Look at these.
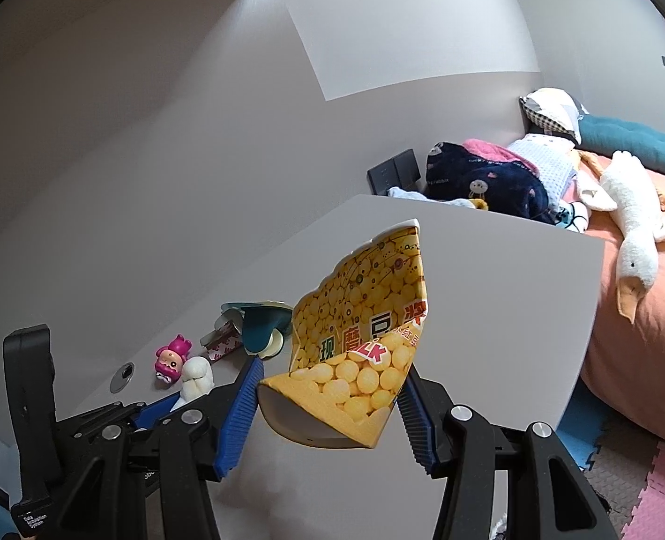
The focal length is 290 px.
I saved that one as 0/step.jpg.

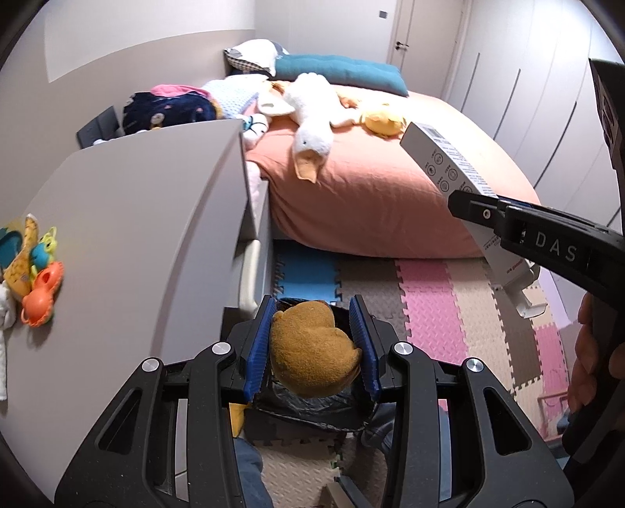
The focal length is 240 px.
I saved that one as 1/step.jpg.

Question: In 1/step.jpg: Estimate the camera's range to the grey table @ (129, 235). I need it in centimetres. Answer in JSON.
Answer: {"answer_cm": 18.9}

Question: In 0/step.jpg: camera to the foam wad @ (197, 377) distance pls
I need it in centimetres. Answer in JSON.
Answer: {"answer_cm": 18.6}

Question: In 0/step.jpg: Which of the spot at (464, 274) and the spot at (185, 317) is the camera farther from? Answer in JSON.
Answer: {"answer": "spot at (185, 317)"}

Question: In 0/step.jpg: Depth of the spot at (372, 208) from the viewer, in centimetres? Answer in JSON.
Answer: {"answer_cm": 52.6}

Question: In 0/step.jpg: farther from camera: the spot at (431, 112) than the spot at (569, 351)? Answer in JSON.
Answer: {"answer": true}

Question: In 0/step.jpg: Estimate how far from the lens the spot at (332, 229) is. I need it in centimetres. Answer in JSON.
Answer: {"answer_cm": 50.6}

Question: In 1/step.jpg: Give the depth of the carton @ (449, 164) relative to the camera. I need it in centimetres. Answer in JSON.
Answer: {"answer_cm": 13.8}

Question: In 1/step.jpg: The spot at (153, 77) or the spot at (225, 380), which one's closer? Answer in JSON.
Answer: {"answer": "spot at (225, 380)"}

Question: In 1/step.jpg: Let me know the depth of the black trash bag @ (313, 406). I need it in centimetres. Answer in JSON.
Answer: {"answer_cm": 67.9}

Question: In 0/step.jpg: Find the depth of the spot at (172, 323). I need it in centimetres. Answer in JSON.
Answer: {"answer_cm": 43.1}

